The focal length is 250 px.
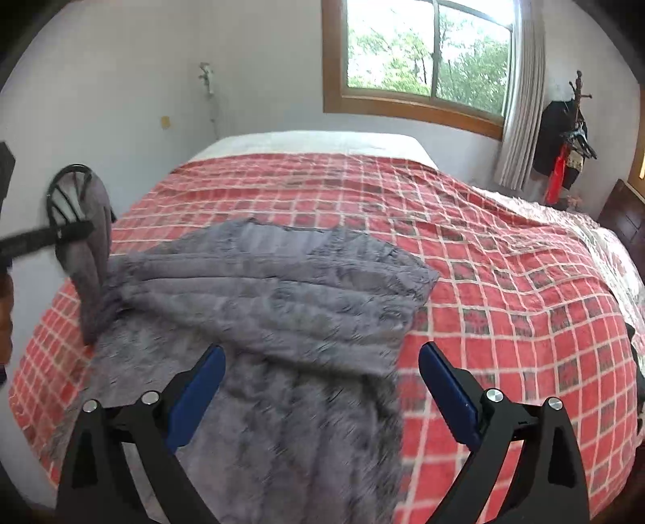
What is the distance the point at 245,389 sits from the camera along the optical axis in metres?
0.225

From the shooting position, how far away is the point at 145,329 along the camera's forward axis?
0.277 m

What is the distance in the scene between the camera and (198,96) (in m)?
1.351

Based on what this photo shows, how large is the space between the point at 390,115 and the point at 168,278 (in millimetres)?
1834

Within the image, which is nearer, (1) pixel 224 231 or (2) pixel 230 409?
(2) pixel 230 409

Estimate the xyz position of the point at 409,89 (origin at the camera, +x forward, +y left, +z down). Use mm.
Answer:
(1409, -666, -1419)

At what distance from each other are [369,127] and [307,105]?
48.9 cm

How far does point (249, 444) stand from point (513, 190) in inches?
93.47

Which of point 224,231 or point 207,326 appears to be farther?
point 224,231

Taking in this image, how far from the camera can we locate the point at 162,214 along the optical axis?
54.0 cm

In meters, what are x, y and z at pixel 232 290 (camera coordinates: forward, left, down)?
(0.304, 0.116, 0.019)

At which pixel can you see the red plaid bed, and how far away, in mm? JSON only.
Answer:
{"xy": [503, 290], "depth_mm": 333}

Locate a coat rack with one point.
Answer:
[569, 133]

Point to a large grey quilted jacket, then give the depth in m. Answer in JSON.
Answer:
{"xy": [281, 306], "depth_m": 0.283}

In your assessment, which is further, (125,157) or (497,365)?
(125,157)

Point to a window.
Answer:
[427,53]

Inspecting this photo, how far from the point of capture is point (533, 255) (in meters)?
0.377

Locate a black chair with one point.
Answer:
[67,189]

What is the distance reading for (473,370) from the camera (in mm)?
242

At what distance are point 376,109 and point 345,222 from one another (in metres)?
1.571

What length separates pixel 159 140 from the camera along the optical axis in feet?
3.881

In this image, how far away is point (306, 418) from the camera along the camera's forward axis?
203 millimetres
